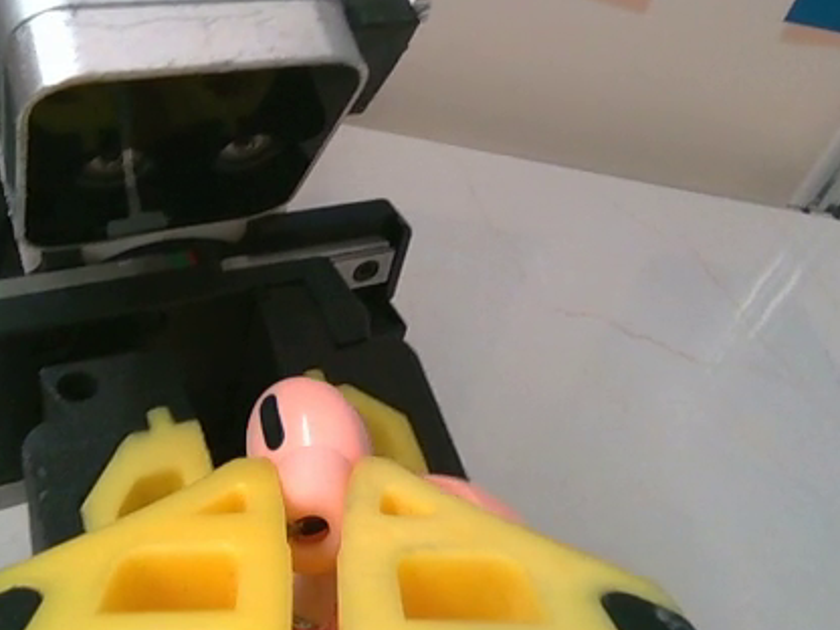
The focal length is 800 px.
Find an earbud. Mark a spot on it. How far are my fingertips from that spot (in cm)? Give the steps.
Where the fingertips would meet: pixel (318, 503), depth ~ 9.4 cm
Earbud: pixel (303, 427), depth ~ 8.7 cm
Ahead = object depth - fingertip depth = 8.7 - 9.4 = -0.7 cm
Right of the fingertips ~ -0.2 cm
Down from the fingertips ~ -1.1 cm
Total distance = sqrt(ahead**2 + right**2 + down**2) = sqrt((-0.7)**2 + (-0.2)**2 + (-1.1)**2) = 1.3 cm
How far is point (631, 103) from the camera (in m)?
0.693
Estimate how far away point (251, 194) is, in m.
0.124
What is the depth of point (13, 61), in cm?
8.3
